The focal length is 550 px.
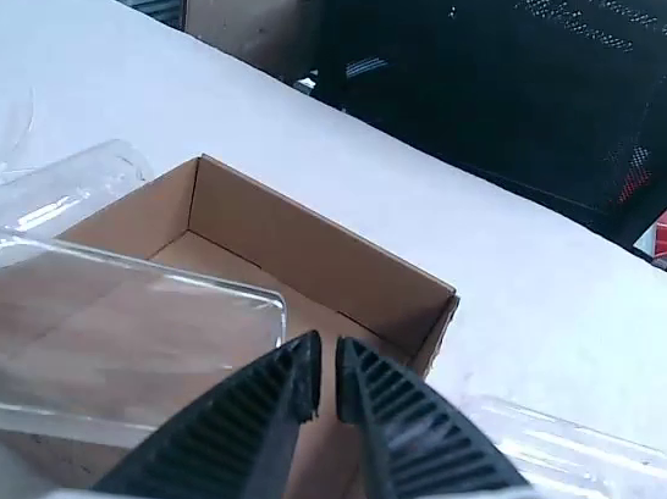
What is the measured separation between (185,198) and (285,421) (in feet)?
0.73

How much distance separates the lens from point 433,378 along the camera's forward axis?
11.63 inches

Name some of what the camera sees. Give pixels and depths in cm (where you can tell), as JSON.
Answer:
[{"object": "black mesh chair", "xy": [500, 76]}, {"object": "box", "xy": [315, 251], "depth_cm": 29.8}]

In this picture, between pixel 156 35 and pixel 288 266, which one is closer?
pixel 288 266

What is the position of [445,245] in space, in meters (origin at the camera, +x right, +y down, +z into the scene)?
(0.079, -0.003, 0.388)

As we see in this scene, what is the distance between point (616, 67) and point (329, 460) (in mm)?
417

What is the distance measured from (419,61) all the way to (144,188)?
1.250 feet

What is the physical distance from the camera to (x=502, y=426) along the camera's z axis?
28.4 cm

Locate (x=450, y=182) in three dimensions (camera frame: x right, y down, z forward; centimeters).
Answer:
(9.7, -5.6, 45.5)

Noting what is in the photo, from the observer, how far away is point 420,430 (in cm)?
9.4

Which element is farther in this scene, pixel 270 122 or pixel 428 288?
pixel 270 122

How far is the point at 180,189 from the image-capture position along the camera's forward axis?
0.983 ft

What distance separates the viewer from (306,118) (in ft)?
1.55

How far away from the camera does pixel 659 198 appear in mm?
536

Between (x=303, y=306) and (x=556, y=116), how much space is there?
358 mm

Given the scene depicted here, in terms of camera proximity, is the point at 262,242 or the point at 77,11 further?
the point at 77,11

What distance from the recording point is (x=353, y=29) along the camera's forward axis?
59.5cm

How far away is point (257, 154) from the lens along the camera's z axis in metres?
0.41
